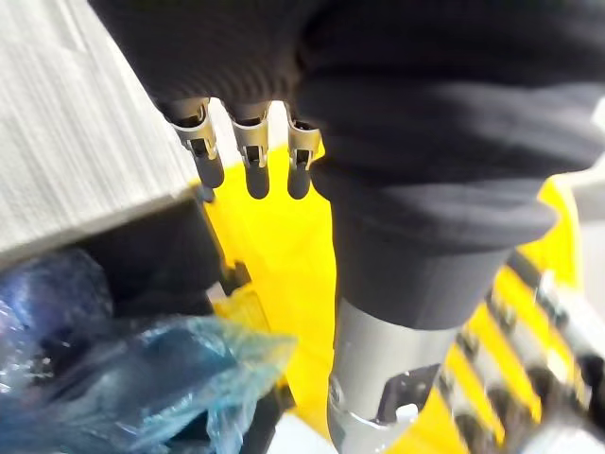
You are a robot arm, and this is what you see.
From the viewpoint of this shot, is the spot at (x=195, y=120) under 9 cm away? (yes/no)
no
